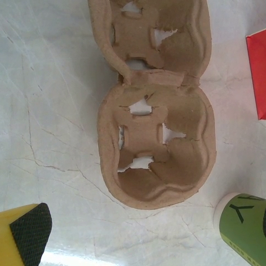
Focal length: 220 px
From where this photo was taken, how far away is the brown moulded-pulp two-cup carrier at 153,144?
~221 millimetres.

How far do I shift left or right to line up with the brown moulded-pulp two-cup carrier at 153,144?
Left 3 millimetres.

